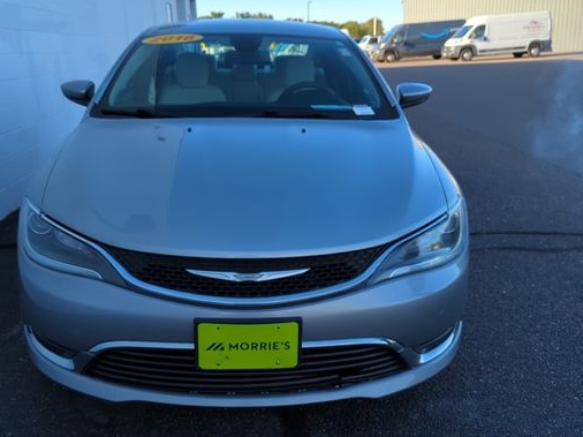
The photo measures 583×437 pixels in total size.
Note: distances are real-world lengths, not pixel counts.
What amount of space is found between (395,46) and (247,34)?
3177 centimetres

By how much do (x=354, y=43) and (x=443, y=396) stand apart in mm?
2249

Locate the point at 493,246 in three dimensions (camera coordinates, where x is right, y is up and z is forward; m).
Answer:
(1.36, -0.19, 3.97)

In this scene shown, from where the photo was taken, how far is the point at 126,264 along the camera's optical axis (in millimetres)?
1848

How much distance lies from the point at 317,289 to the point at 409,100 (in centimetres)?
183

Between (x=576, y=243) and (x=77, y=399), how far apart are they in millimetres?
3319

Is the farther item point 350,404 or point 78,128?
point 78,128

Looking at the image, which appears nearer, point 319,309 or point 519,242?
point 319,309

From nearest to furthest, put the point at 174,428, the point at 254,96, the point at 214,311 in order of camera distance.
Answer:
the point at 214,311
the point at 174,428
the point at 254,96

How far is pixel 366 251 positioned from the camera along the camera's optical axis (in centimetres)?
190

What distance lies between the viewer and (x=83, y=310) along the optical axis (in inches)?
71.6

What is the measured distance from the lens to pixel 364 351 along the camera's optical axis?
6.19ft

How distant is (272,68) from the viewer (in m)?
3.25

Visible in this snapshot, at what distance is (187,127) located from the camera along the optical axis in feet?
8.60

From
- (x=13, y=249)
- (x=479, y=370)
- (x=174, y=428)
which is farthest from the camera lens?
(x=13, y=249)

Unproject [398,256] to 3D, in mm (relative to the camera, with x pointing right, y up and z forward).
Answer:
(353, -126, 1944)

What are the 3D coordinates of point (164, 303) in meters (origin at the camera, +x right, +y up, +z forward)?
(-0.39, -0.26, 1.77)

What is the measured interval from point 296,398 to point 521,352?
1348mm

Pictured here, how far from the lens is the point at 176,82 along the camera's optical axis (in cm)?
312

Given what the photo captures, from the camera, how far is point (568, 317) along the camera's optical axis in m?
3.03

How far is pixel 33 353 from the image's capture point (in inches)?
80.2

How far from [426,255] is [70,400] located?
1.50 m

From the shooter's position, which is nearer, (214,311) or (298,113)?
(214,311)
